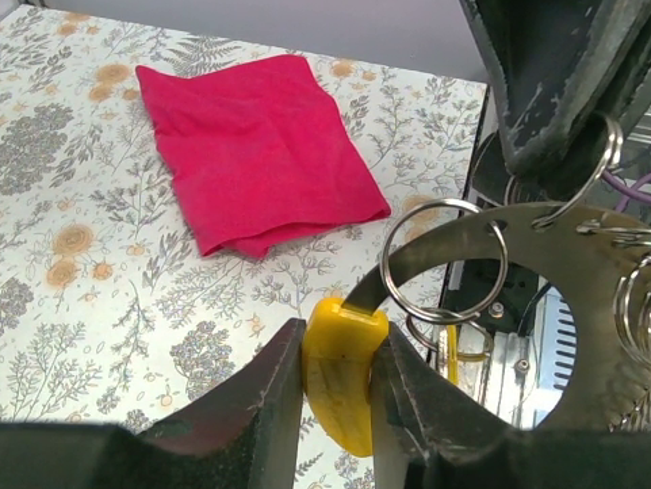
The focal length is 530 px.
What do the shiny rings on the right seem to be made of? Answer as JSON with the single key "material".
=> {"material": "metal"}
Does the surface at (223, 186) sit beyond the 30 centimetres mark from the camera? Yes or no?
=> yes
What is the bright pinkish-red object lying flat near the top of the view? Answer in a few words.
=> A folded cloth
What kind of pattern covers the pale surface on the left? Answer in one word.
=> Floral
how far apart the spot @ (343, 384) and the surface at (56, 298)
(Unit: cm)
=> 45.0
